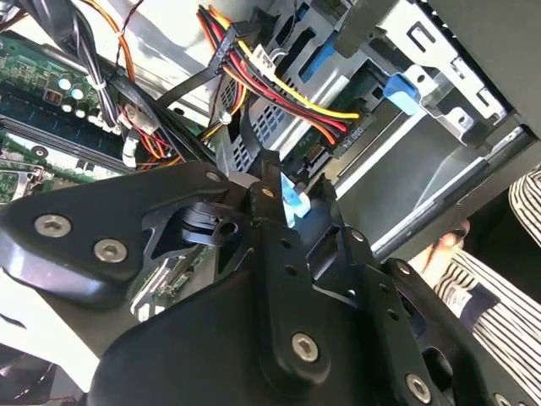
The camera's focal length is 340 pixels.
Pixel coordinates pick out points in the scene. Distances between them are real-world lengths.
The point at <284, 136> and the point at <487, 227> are 71.8 centimetres apart.
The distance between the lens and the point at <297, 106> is 14.3 centimetres.
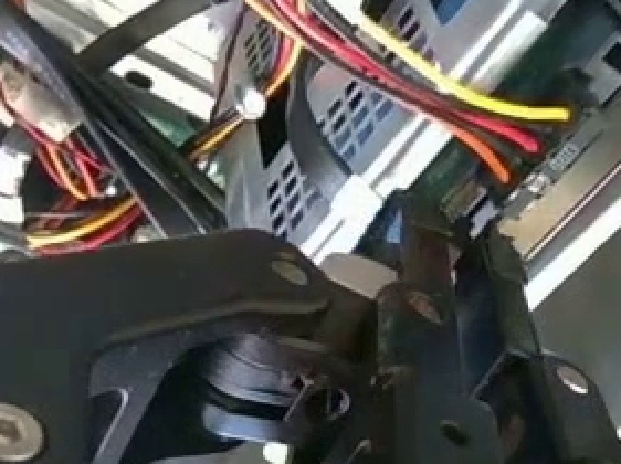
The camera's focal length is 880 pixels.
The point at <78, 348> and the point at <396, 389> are 3.3 centimetres apart.
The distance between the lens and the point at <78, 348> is 8.4 centimetres.
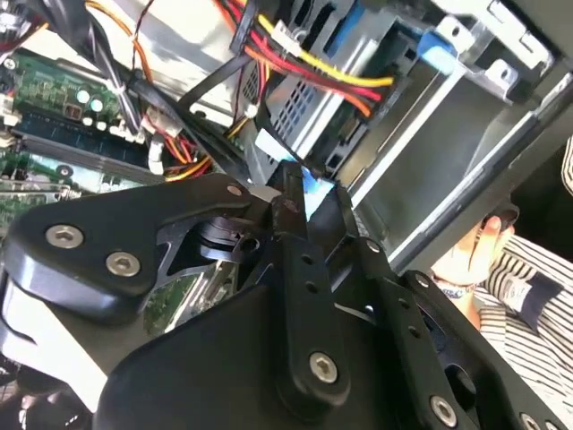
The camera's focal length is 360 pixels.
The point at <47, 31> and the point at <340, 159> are 20.9 centimetres apart.
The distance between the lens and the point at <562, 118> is 15.6 centimetres.
